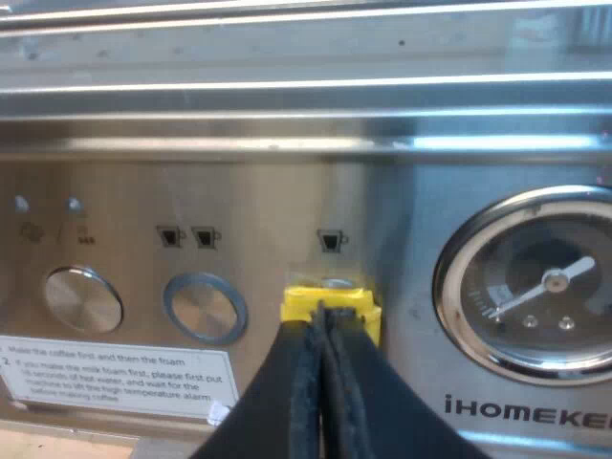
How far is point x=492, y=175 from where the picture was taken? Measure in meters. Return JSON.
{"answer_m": 0.168}
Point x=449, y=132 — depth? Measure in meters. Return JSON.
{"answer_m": 0.168}
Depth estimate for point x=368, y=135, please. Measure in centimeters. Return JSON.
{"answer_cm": 17.1}
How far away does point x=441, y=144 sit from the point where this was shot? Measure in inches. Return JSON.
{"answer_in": 6.6}
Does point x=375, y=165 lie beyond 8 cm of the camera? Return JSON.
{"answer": true}
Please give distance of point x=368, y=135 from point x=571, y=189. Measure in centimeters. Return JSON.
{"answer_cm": 5.9}
